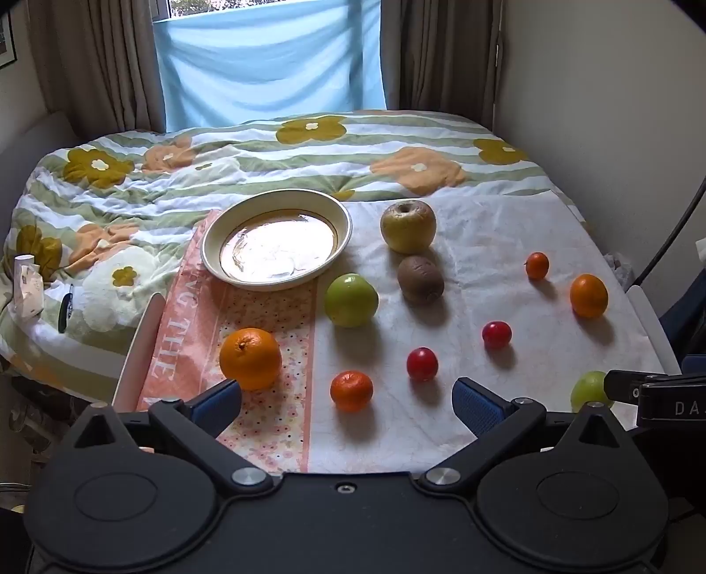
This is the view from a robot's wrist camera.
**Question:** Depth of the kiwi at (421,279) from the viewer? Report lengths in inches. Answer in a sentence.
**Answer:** From the viewpoint of this photo, the kiwi at (421,279) is 14.2 inches away.

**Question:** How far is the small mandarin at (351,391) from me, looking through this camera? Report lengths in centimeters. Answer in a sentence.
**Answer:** From where the picture was taken, the small mandarin at (351,391) is about 28.4 centimeters away.

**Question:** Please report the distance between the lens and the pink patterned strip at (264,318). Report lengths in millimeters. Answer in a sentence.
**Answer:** The pink patterned strip at (264,318) has a depth from the camera of 372 millimeters.

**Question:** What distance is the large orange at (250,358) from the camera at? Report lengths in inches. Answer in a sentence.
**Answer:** The large orange at (250,358) is at a depth of 11.4 inches.

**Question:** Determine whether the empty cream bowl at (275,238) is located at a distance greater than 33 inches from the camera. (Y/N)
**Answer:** N

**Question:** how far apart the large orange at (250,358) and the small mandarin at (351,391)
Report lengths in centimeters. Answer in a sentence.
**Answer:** The estimated distance from the small mandarin at (351,391) to the large orange at (250,358) is 9.6 centimeters.

